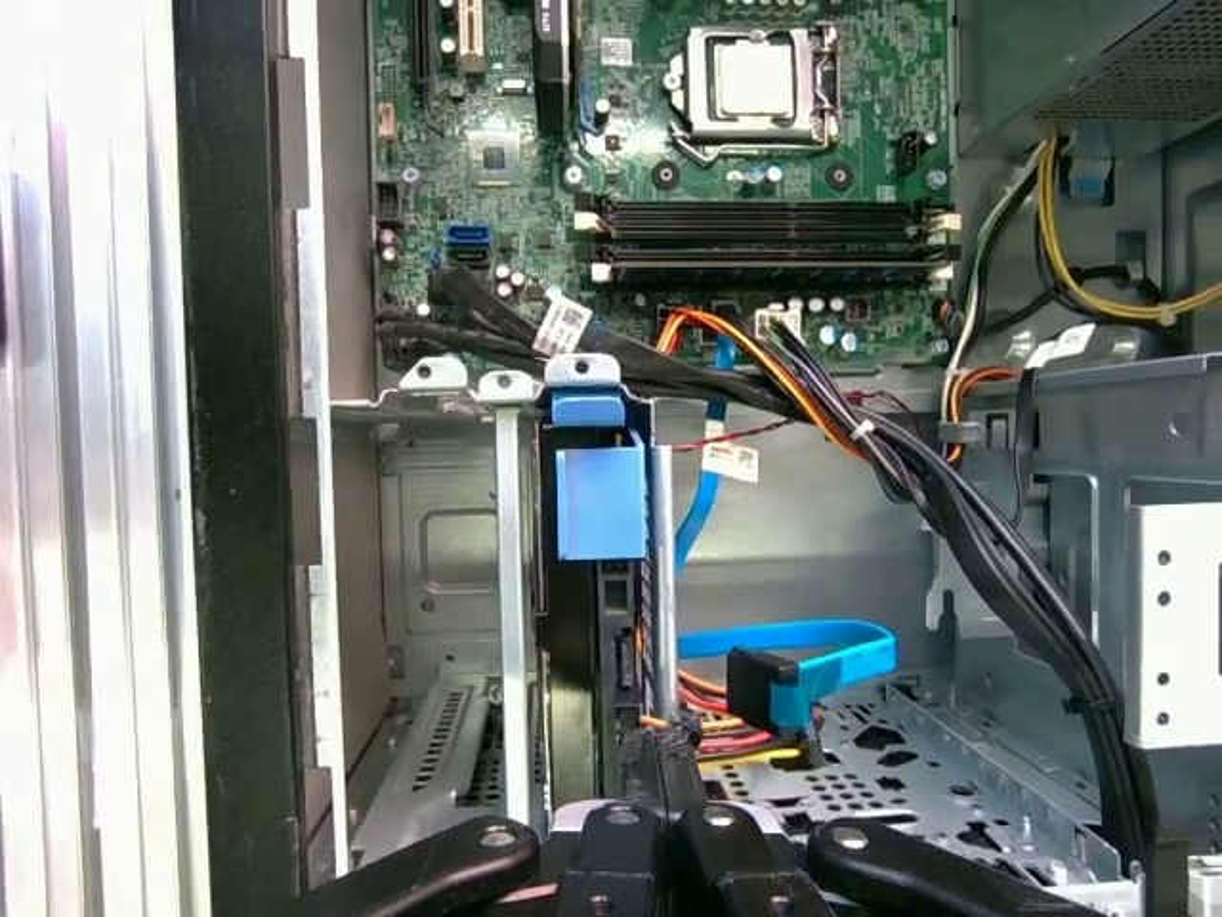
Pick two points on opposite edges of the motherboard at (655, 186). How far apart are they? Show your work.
Actual size: about 24.0 cm
Opposite edges: (377, 186), (949, 186)
Size in the image = 949 - 377 = 572 px
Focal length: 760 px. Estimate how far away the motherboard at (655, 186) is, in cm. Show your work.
Distance = focal length * actual size / size in the image = 760 * 24.0 / 572 = 31.9 cm
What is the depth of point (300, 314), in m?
0.16
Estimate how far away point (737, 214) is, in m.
0.31
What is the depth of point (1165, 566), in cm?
18.4
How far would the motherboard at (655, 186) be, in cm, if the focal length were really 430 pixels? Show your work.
Distance = focal length * actual size / size in the image = 430 * 24.0 / 572 = 18.0 cm
